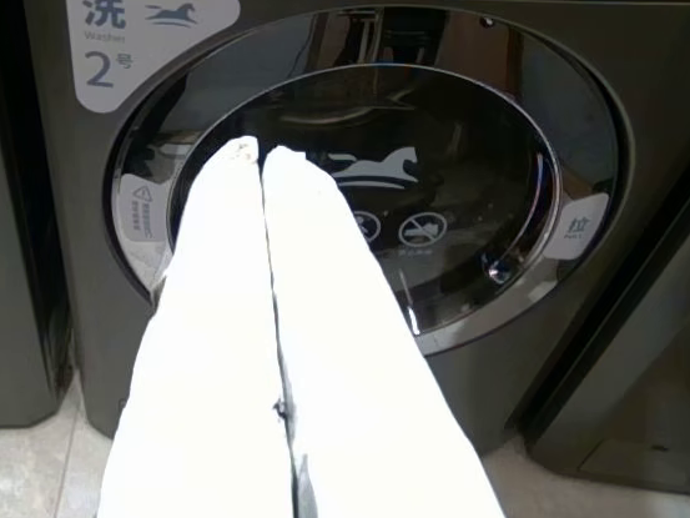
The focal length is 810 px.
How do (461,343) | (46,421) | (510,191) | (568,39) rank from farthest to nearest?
(46,421)
(461,343)
(510,191)
(568,39)

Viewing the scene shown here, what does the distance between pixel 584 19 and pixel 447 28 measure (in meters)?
0.111

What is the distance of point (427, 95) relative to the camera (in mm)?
793

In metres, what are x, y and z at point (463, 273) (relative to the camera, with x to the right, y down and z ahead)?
(0.133, 0.016, 1.015)

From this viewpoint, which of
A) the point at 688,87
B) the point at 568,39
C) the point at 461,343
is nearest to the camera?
the point at 568,39

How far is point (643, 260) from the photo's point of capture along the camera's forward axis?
1068 millimetres

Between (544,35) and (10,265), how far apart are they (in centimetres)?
64.9

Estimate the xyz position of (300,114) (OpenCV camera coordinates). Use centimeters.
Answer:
(-4.6, -14.0, 79.7)

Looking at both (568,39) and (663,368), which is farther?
(663,368)

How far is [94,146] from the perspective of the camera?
796 millimetres

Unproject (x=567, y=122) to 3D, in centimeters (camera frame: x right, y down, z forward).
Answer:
(20.3, -13.0, 82.6)

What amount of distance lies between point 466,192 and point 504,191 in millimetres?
40

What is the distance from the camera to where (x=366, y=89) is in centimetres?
77.9

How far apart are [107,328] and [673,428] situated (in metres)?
0.793

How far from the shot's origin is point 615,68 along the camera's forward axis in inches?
30.53

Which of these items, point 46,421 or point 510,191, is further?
point 46,421

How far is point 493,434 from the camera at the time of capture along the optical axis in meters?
1.334

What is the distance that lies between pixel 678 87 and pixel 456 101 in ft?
0.638

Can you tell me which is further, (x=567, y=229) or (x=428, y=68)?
(x=567, y=229)

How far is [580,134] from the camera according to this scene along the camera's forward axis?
2.753 feet

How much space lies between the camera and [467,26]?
0.722 m

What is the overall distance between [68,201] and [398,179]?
0.357 m

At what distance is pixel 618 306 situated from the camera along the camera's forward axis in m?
1.115
